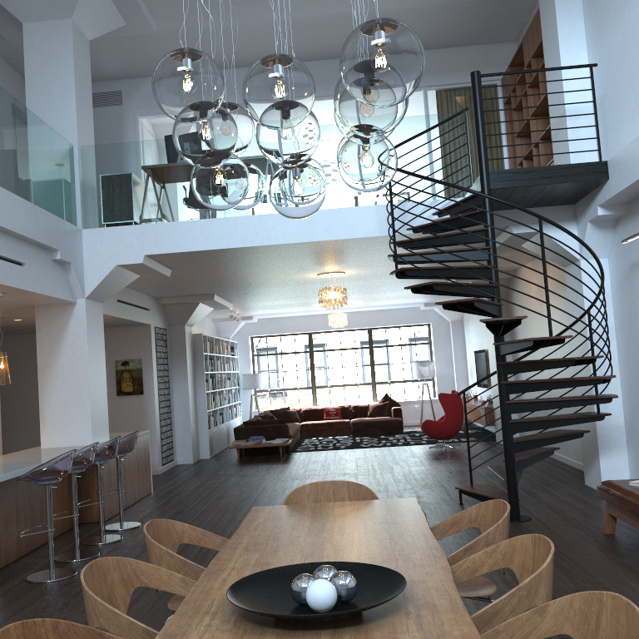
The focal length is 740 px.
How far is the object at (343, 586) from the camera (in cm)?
240.8
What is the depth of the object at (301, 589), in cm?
242.6
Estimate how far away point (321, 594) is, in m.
2.287
